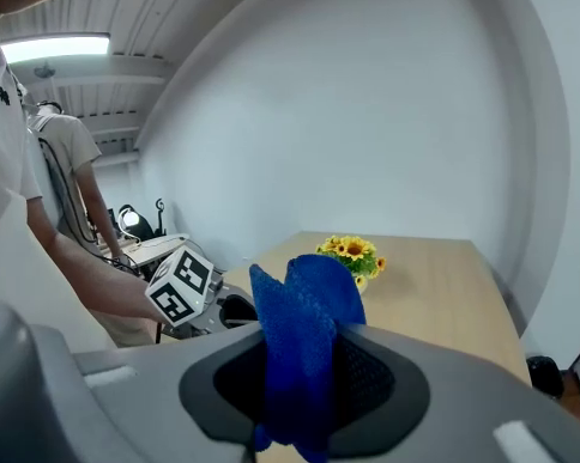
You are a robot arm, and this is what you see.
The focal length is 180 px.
Between the spot at (236, 127) and the spot at (427, 172), the greater distance from the camera belongs to the spot at (236, 127).
Checking the spot at (336, 305) against the spot at (397, 134), the one with less depth is the spot at (336, 305).
The spot at (367, 294) has a depth from the camera of 46.2 centimetres.
Taking depth into account, the spot at (397, 134) and the spot at (426, 90) are 23.5 centimetres apart.
